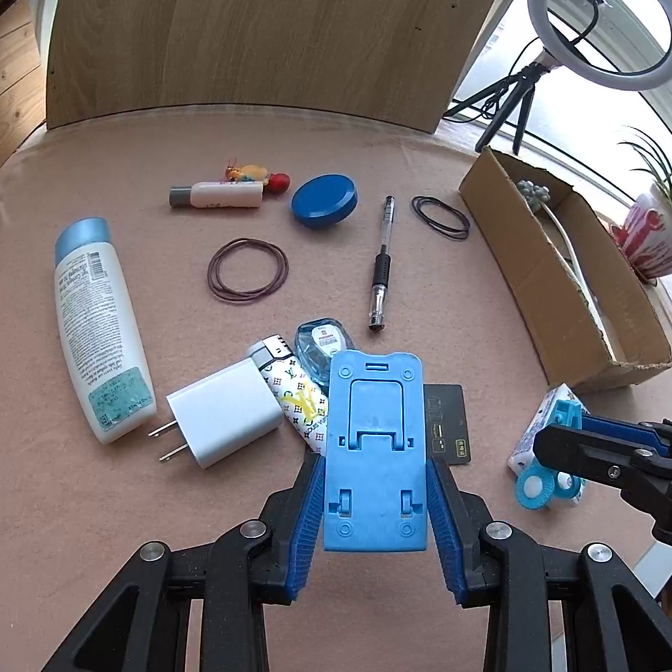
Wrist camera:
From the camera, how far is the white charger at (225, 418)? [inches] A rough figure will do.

Maybe 6in.

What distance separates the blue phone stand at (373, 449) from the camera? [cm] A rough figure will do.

Depth: 12cm.

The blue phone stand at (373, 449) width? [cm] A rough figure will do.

4cm

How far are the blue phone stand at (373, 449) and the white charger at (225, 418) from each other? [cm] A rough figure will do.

7cm or so.

